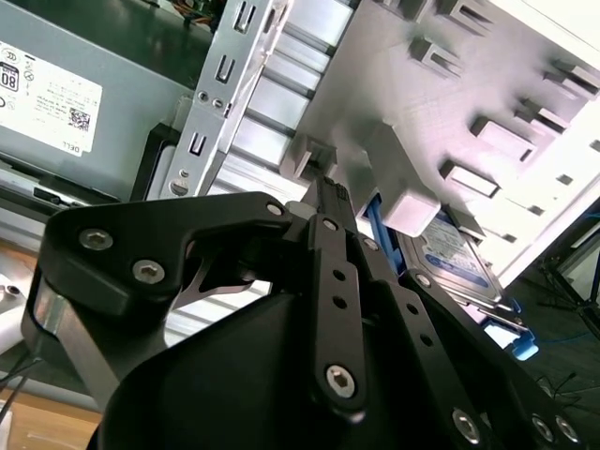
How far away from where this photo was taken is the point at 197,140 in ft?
0.57

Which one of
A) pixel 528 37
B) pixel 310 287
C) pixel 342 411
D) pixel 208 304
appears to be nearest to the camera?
pixel 342 411

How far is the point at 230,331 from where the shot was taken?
0.07 m

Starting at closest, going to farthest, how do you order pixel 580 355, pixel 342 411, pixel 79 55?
1. pixel 342 411
2. pixel 79 55
3. pixel 580 355

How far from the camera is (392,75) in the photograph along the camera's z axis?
316mm

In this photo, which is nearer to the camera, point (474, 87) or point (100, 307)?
point (100, 307)

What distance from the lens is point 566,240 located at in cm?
130.0

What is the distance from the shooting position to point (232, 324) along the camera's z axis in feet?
0.24

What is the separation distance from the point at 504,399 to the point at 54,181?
0.729ft

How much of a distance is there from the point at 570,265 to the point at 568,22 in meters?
1.29

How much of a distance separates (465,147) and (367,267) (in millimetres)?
284

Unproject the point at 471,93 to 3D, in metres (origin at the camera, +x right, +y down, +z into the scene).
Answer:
(0.150, -0.113, 0.321)

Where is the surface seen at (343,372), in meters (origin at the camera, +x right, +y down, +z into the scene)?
(0.008, 0.027, 0.066)

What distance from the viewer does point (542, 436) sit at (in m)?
0.08

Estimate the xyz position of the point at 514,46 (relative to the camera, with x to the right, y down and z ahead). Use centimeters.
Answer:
(17.6, -14.4, 30.0)

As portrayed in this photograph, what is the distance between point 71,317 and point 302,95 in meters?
0.30

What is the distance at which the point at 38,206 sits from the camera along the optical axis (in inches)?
7.96

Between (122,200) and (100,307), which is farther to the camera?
(122,200)

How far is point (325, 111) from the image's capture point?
33.4 centimetres

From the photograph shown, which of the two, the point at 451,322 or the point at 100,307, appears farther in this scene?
the point at 451,322

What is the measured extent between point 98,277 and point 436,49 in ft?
0.96

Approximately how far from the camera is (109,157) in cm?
19.6

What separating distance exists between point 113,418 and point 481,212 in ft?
1.31
